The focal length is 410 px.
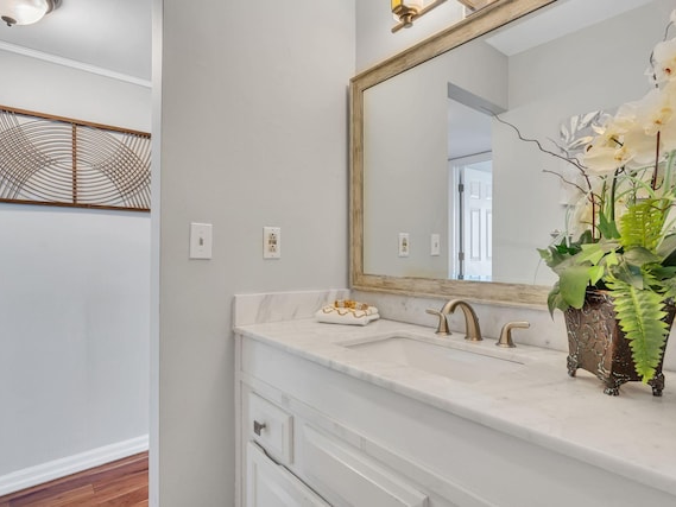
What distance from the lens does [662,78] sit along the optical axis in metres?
0.67

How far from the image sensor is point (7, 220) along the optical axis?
6.70 ft

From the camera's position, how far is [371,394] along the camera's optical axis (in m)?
0.85

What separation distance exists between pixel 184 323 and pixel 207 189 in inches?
17.2

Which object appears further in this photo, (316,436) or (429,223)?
(429,223)

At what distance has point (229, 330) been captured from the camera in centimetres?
138

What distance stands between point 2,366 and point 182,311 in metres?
1.45

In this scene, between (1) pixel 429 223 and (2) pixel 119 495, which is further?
(2) pixel 119 495

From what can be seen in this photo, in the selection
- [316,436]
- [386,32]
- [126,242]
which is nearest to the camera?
[316,436]

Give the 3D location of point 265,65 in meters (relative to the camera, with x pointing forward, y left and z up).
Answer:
(1.47, 0.26, 0.68)

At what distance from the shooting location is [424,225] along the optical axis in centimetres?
145

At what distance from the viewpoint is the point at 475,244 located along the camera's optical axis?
127 centimetres

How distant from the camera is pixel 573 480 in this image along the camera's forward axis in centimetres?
54

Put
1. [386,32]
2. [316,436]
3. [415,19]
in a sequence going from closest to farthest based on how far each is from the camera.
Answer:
[316,436]
[415,19]
[386,32]

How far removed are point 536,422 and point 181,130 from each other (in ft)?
3.99

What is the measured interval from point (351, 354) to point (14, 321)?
6.46 ft

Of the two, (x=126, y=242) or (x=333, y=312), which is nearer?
(x=333, y=312)

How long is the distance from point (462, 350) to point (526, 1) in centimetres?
98

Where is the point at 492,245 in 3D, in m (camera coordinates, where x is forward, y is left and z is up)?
(1.23, -0.47, 0.03)

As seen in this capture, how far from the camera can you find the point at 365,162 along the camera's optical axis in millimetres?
1633

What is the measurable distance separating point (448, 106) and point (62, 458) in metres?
2.59

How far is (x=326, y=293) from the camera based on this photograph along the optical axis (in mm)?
1616

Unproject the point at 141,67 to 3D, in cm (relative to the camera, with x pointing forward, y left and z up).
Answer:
(232, 112, 106)
